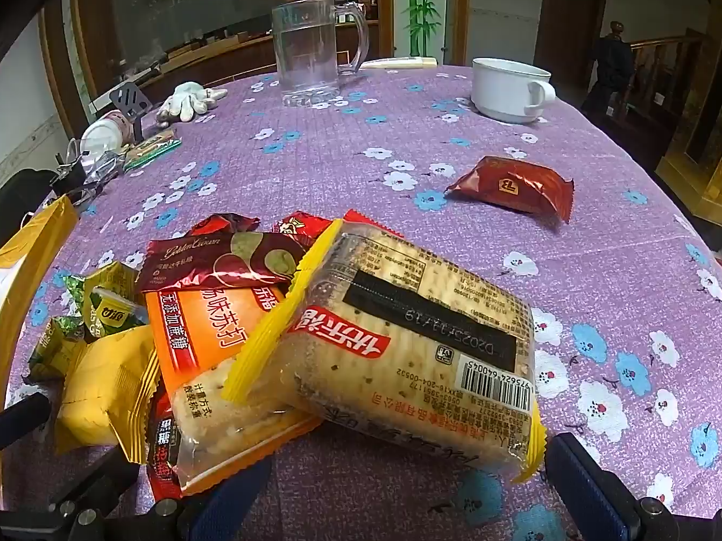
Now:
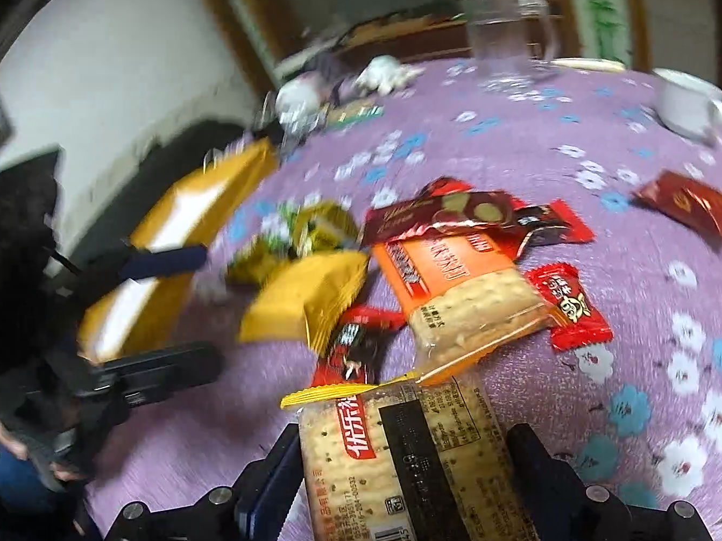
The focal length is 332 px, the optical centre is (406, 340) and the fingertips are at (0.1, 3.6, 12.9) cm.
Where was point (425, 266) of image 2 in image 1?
[198, 326]
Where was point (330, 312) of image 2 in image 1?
[138, 407]
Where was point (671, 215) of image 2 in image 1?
[497, 203]
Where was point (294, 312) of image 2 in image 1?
[100, 418]
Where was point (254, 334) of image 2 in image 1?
[70, 446]
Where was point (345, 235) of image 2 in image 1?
[134, 303]
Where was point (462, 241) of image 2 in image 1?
[248, 295]
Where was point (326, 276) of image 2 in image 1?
[122, 366]
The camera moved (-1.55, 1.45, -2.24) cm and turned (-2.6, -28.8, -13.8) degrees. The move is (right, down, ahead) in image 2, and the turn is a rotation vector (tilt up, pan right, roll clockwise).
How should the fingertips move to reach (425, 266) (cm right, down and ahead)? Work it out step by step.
Match in image 1: (198, 326)
Lens distortion: too large to triangulate
Estimated depth ≈ 15.3 cm
Right of the camera = (x − centre x) × depth / focal length = (425 − 406) × 15.3 / 332 = 0.9 cm
Down from the camera = (y − centre y) × depth / focal length = (266 − 340) × 15.3 / 332 = -3.4 cm
Offset = (right, down, depth) − fingertips = (0.9, -3.4, 15.3) − (0.1, 3.6, 12.9) = (0.8, -7.0, 2.4) cm
If I closed now, would that point be between the fingertips? no
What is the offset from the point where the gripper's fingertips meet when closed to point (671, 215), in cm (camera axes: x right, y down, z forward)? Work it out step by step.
Match in image 1: (497, 203)
Lens distortion: too large to triangulate
Estimated depth ≈ 15.1 cm
Right of the camera ≈ 17.1 cm
Down from the camera ≈ -8.1 cm
Offset = (right, down, depth) − fingertips = (17.1, -8.1, 15.1) − (0.1, 3.6, 12.9) = (17.0, -11.7, 2.2) cm
If I closed now, would that point be between the fingertips? no
